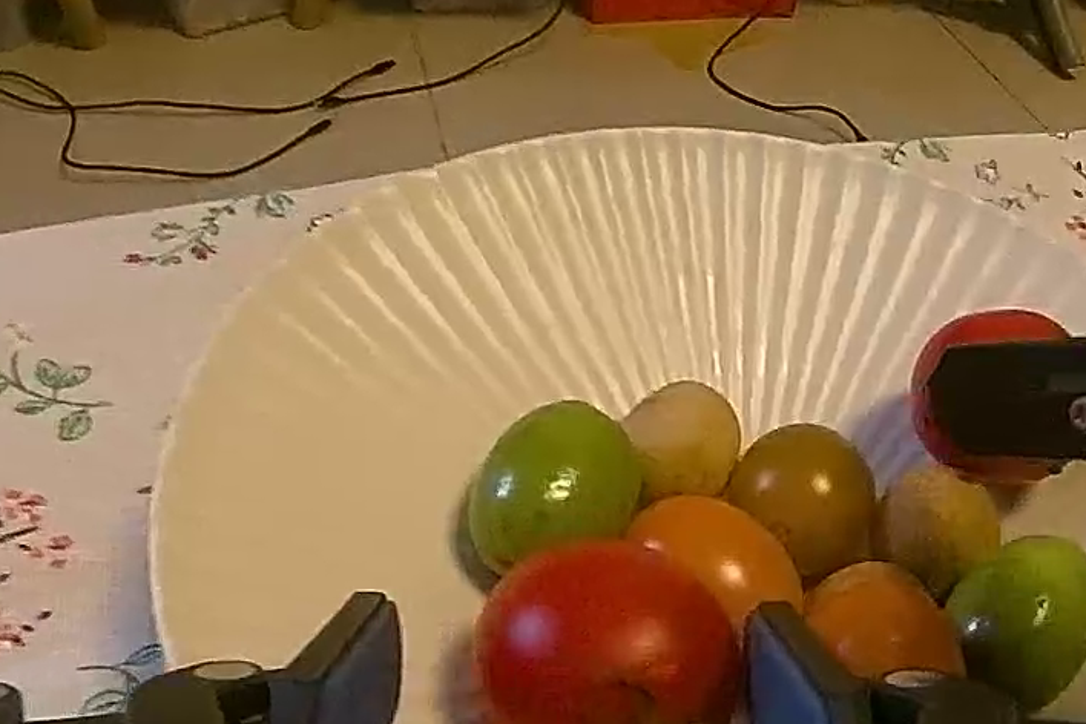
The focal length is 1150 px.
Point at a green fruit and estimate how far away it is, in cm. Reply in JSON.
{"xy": [559, 479], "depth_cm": 19.5}
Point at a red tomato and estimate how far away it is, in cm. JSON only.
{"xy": [609, 666], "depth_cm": 15.4}
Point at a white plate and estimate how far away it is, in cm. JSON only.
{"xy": [609, 264], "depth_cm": 24.9}
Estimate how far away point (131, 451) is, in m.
0.234
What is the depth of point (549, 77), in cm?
103.8
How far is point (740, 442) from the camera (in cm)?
21.8
